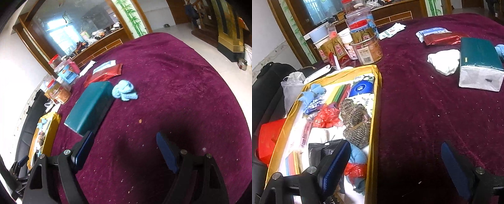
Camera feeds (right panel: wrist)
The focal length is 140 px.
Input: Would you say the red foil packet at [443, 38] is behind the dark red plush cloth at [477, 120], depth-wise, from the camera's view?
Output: Yep
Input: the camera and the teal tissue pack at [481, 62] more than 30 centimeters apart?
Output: Nope
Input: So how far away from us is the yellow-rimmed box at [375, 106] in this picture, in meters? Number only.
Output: 0.233
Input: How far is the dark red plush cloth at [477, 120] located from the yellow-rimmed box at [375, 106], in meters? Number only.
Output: 0.172
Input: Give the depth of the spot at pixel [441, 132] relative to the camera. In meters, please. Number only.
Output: 0.194
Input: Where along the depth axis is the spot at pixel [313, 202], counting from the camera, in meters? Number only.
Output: 0.047
